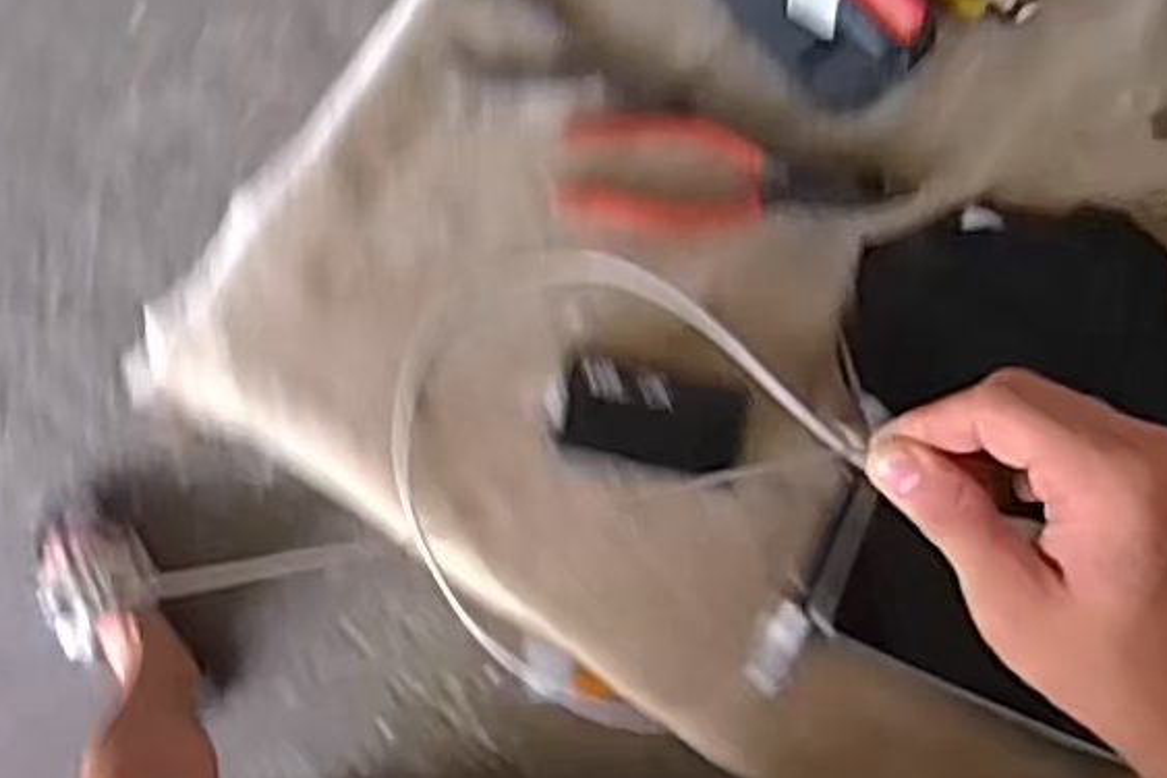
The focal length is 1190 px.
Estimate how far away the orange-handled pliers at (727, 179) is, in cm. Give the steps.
Edges: (557, 197), (896, 197)
Real size parallel to the image plane ≈ 15.3 cm
Size in pixels = 896 − 557 = 339 px
Depth = focal length × real size / size in pixels = 1190 × 15.3 / 339 = 53.7 cm
